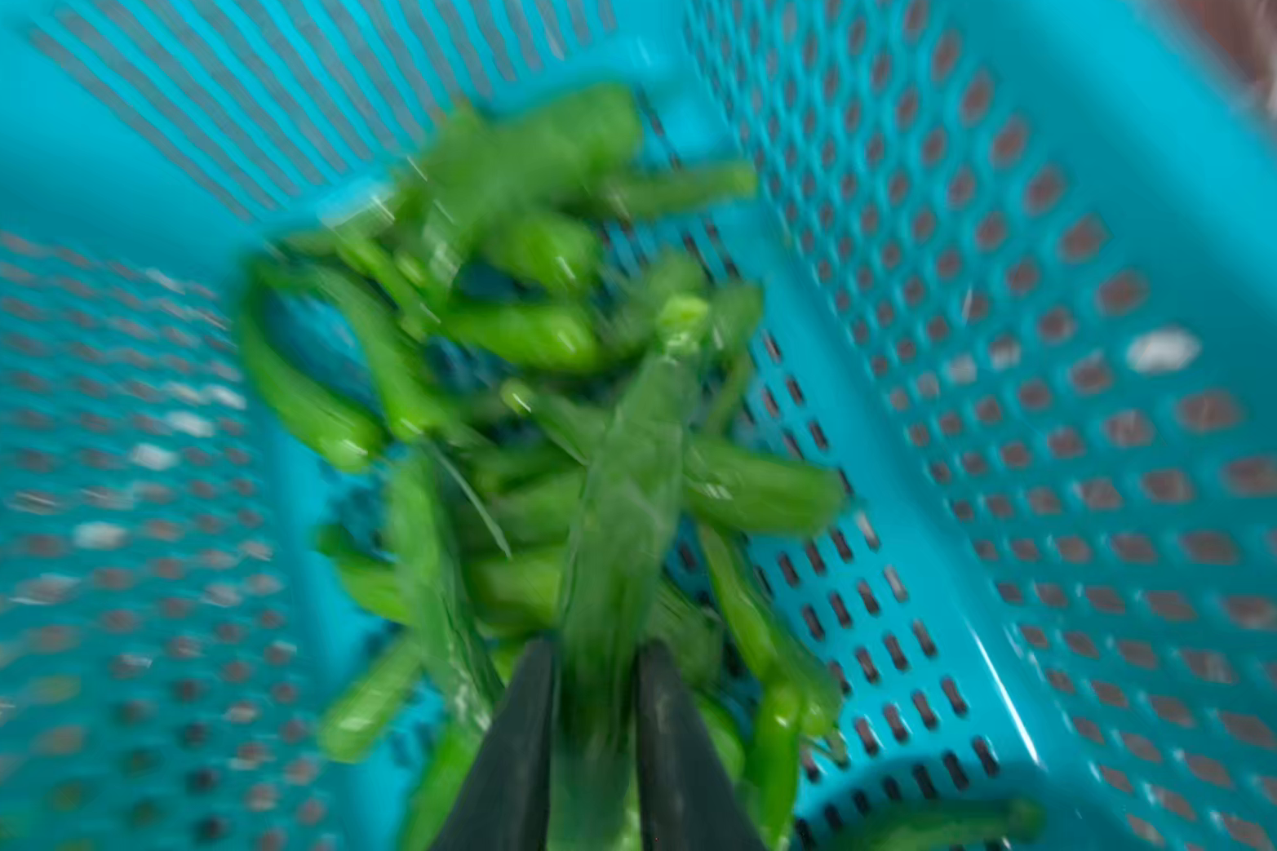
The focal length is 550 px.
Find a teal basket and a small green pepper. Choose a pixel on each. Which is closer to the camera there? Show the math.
Teal basket: at (1073, 346), depth: about 11.1 cm
Small green pepper: at (546, 250), depth: about 18.1 cm
Depths: 11.1 < 18.1
Closer: teal basket
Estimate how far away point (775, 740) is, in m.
0.142
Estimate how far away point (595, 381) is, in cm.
18.7
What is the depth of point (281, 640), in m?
0.189
